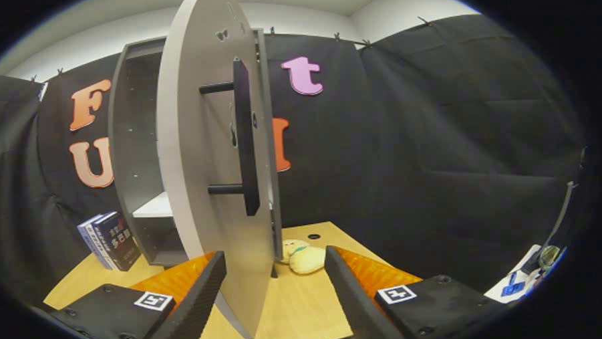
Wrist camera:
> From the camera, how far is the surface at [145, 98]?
53.6 centimeters or so.
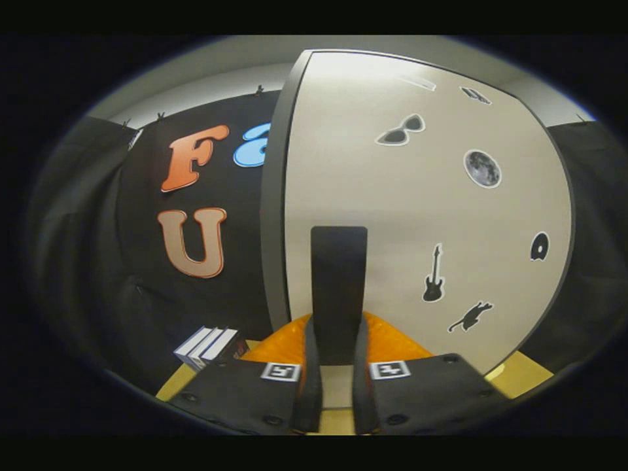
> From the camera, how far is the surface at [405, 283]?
16.2 centimeters or so.
